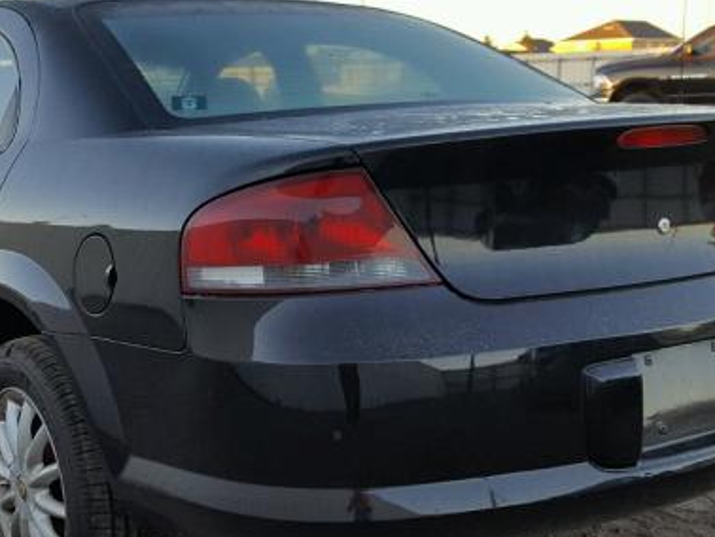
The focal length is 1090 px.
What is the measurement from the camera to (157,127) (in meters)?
2.50

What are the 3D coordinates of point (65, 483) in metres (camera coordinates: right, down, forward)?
(-0.66, 0.49, 2.42)

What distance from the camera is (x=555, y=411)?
2101 millimetres

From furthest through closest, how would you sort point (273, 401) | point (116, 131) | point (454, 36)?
1. point (454, 36)
2. point (116, 131)
3. point (273, 401)

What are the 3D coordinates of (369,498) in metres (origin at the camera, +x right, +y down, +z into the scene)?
(0.02, 0.43, 2.03)

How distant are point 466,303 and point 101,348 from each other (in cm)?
80

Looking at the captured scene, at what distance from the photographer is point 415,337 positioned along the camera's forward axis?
6.61 ft

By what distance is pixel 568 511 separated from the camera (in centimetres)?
214

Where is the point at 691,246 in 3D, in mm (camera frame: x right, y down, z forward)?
(707, -46, 2347)

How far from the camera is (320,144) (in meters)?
2.12

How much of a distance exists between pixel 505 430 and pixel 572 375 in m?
0.17

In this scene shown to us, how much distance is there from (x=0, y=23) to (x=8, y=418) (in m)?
1.16

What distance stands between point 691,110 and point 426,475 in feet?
3.51

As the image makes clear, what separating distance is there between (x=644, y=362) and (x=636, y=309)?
0.35 feet

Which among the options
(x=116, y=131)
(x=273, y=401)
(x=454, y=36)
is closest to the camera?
(x=273, y=401)

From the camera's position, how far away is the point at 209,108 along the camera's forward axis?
2704 mm

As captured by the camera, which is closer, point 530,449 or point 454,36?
point 530,449

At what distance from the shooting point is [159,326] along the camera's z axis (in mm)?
2145

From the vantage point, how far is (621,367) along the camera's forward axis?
2.14m

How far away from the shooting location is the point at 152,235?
2.18 meters

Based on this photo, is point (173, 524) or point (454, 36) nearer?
point (173, 524)

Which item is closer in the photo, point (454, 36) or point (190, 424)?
point (190, 424)

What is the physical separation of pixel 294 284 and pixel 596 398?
0.62 meters
